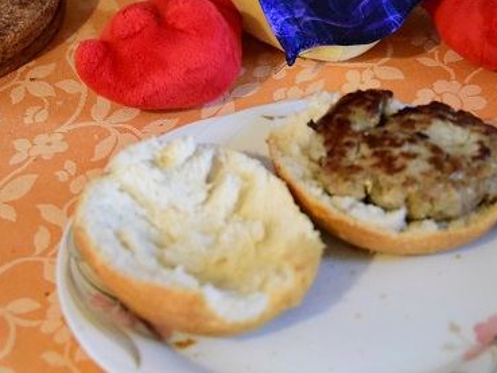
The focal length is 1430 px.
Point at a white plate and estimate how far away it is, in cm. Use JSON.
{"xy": [365, 321], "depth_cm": 62.9}
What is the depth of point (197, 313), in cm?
60.3
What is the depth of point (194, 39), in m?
0.75
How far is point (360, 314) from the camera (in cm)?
63.2
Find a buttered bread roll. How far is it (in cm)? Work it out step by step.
Pixel: (195, 236)
Endpoints: (80, 198), (314, 276)
Apparent span = √((314 - 80)² + (276 - 198)²) = 247 px
True span ≈ 11.0 cm
Depth = focal length × true span / apparent span = 1430 × 11.0 / 247 = 63.7 cm
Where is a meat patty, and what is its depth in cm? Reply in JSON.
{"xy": [410, 155], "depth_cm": 65.5}
